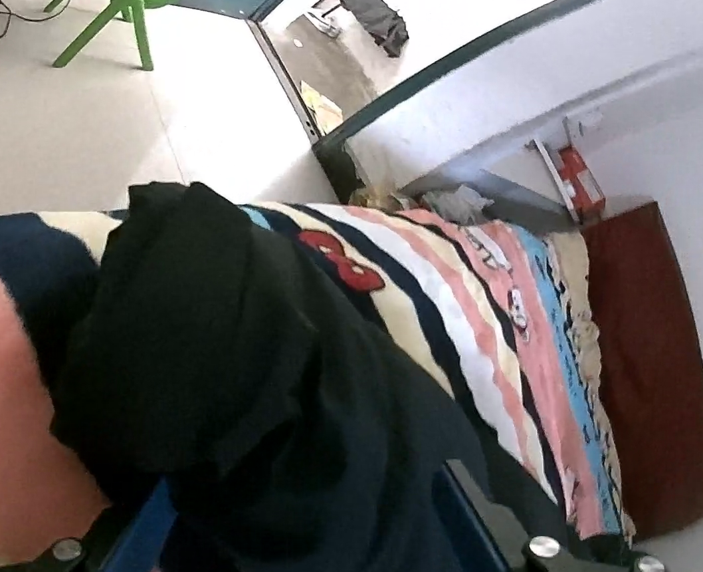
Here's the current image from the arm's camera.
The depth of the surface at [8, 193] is 0.529 metres.
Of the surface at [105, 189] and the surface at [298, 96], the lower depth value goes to the surface at [105, 189].
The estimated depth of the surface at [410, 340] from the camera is 0.293 metres.
